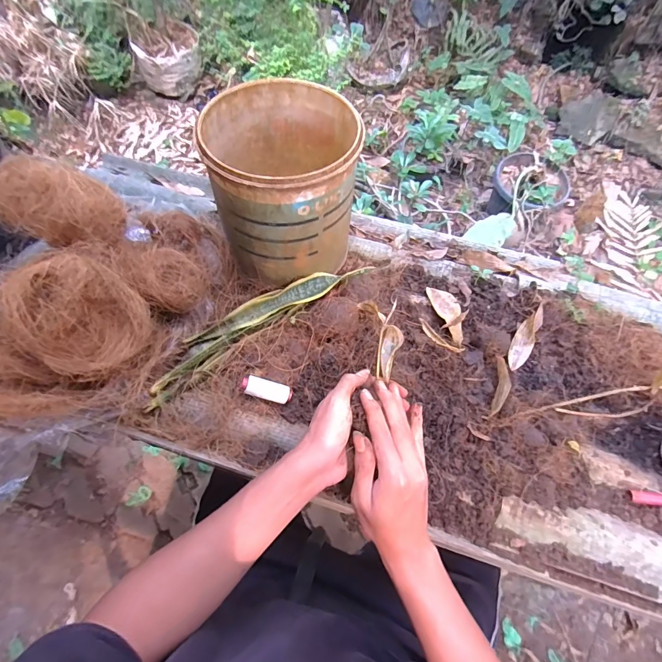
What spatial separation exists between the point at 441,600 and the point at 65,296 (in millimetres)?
452

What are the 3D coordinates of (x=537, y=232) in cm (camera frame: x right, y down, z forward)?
(99.8, -47.4, 187.9)

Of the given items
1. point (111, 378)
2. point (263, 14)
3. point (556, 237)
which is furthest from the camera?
point (556, 237)

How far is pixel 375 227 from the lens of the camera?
0.62 metres

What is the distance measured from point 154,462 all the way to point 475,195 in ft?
6.28

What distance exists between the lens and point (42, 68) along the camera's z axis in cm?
186.4

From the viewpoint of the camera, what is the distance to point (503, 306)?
0.53 meters

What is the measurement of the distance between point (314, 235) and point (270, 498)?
28.5 cm

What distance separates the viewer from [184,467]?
108.3cm

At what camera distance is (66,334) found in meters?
0.39

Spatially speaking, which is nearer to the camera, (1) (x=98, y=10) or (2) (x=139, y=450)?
(2) (x=139, y=450)

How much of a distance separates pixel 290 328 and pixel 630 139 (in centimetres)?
247.8

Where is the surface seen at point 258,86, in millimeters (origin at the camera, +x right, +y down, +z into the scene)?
(-87, -294, 468)

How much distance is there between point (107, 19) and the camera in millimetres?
2023

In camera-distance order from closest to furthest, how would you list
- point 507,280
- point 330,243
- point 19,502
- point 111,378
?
point 111,378 < point 330,243 < point 507,280 < point 19,502

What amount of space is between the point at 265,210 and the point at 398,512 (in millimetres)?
324

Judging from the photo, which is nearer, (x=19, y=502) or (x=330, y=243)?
(x=330, y=243)

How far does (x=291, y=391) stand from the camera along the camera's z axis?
0.46m

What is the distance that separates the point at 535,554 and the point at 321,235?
0.42 metres

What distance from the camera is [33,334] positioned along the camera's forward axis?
379mm

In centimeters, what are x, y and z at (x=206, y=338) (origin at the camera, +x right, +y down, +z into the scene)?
(-15.1, 0.9, 47.1)

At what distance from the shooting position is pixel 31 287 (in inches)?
14.75

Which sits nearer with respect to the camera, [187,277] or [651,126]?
[187,277]
